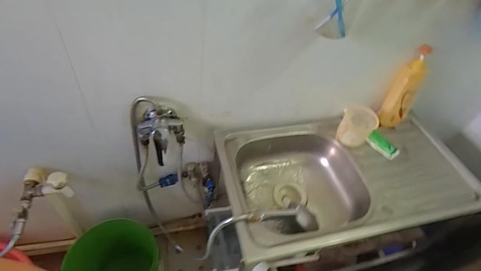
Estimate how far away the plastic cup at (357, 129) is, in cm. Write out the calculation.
Opposite edges: (338, 126), (378, 126)
Real size ~ 12.5 cm
Size in pixels = 378 - 338 = 40 px
Focal length ~ 280 px
Depth = focal length * real size / size in pixels = 280 * 12.5 / 40 = 87.5 cm
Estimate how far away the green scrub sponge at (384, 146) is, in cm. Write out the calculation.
Opposite edges: (369, 134), (396, 157)
Real size ~ 10.8 cm
Size in pixels = sqrt((396 - 369)**2 + (157 - 134)**2) = 35 px
Depth = focal length * real size / size in pixels = 280 * 10.8 / 35 = 86.4 cm
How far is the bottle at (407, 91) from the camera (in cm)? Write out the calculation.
Opposite edges: (426, 44), (384, 127)
Real size ~ 28.4 cm
Size in pixels = sqrt((426 - 384)**2 + (127 - 44)**2) = 93 px
Depth = focal length * real size / size in pixels = 280 * 28.4 / 93 = 85.5 cm
